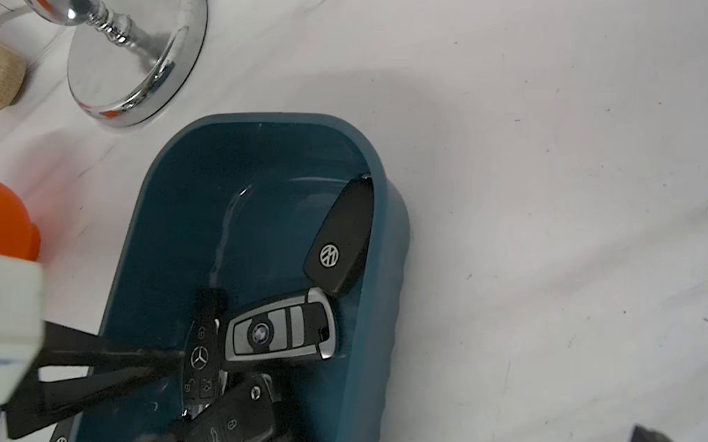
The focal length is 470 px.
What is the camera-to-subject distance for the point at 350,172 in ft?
0.966

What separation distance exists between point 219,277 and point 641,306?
10.24 inches

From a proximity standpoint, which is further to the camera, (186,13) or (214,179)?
(186,13)

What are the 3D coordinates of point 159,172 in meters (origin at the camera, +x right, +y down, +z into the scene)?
(-0.117, -0.028, 0.297)

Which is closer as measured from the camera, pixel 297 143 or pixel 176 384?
pixel 297 143

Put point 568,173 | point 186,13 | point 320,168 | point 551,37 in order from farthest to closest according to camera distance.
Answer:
1. point 186,13
2. point 320,168
3. point 551,37
4. point 568,173

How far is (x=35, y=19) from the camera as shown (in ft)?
1.817

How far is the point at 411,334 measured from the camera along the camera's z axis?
0.870ft

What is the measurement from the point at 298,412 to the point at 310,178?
0.441ft

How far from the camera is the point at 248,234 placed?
1.096ft

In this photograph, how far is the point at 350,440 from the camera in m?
0.209

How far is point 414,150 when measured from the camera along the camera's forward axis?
0.947 ft

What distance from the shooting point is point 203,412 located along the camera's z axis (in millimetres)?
292

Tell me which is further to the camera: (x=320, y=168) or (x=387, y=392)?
(x=320, y=168)

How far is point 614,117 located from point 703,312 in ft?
0.322

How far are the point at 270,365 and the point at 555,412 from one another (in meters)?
0.158

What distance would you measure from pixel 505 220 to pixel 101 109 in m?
0.353

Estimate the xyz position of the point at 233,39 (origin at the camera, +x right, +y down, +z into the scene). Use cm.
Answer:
(-9.8, -14.1, 39.2)

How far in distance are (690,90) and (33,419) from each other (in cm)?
35.8

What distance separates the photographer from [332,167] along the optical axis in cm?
30.0

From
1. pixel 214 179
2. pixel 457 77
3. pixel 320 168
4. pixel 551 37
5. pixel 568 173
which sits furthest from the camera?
pixel 214 179

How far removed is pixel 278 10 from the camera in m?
0.375

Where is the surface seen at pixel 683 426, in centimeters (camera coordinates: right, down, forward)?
(14.4, 8.3, 19.7)
